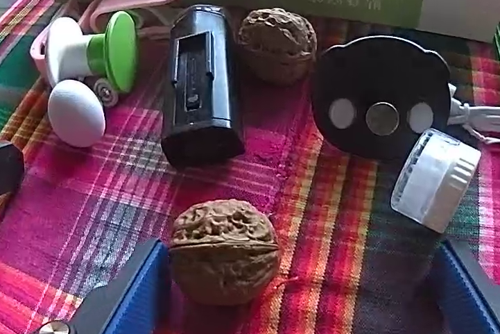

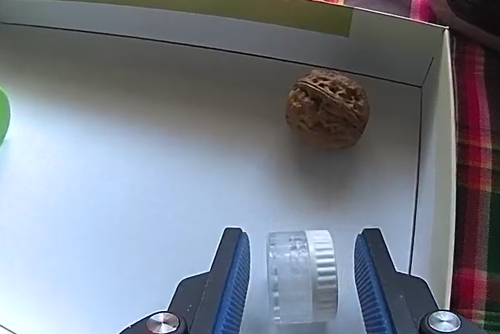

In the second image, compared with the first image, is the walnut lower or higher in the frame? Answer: higher
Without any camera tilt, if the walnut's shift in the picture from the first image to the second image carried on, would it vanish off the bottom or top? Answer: top
